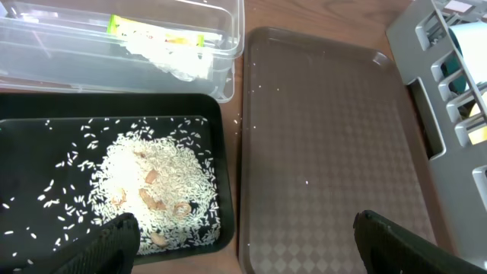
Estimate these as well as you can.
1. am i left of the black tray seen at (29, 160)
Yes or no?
No
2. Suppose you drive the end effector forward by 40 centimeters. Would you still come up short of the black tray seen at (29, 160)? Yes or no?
No
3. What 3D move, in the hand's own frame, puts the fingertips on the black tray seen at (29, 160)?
Left by 24.0 centimeters, down by 7.0 centimeters, forward by 16.2 centimeters
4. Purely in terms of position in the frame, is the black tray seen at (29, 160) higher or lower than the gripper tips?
Higher
